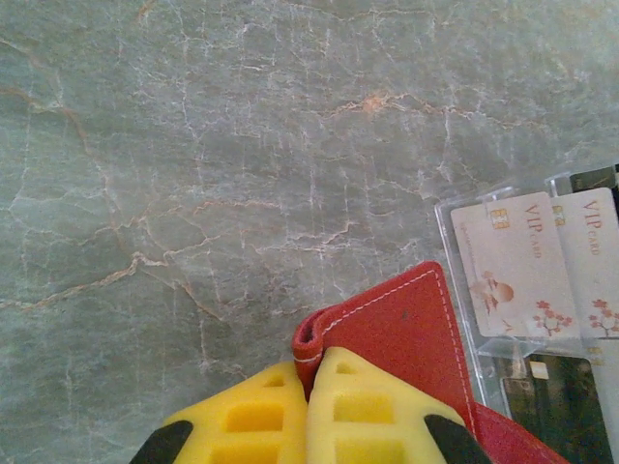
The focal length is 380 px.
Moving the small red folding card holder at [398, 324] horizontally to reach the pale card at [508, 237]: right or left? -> Right
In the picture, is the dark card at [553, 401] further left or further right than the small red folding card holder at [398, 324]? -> Right
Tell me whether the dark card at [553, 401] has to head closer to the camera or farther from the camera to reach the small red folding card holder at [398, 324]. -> Closer
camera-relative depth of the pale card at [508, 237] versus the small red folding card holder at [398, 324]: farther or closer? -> Farther
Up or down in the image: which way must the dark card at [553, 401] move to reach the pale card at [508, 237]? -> Up
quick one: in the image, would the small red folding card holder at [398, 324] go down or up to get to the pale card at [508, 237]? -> Up
